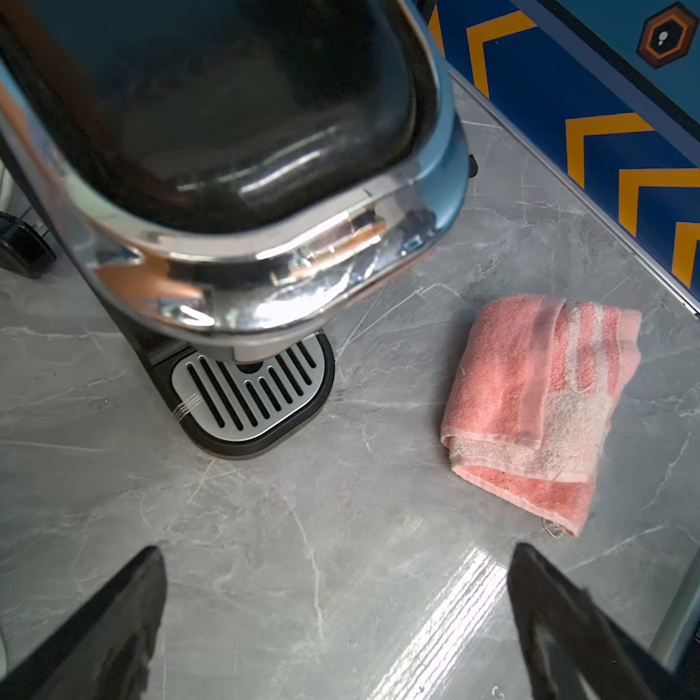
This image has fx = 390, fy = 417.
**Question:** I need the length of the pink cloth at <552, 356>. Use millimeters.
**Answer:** 145 mm

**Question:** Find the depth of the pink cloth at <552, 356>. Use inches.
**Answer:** 10.8 in

